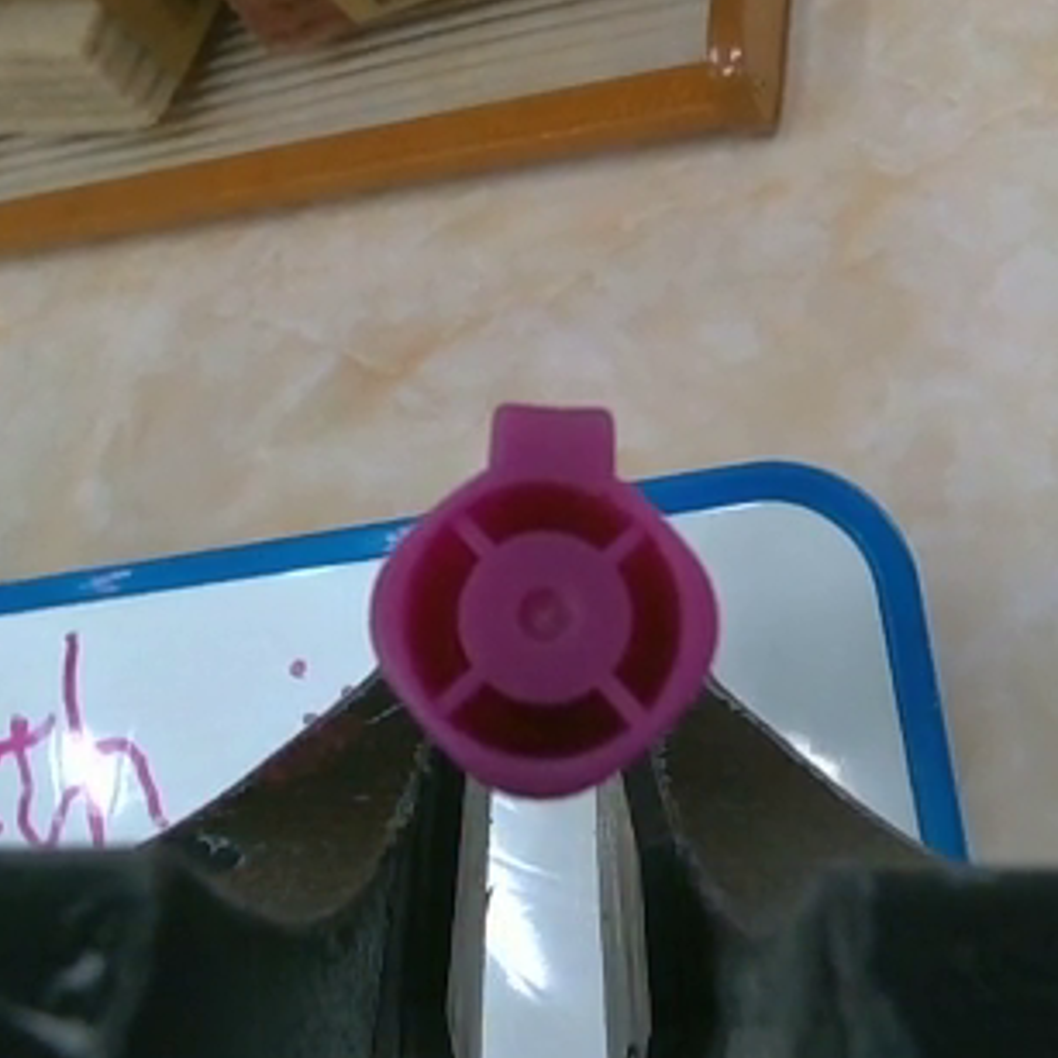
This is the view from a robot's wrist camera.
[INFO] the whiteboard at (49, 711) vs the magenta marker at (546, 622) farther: The whiteboard.
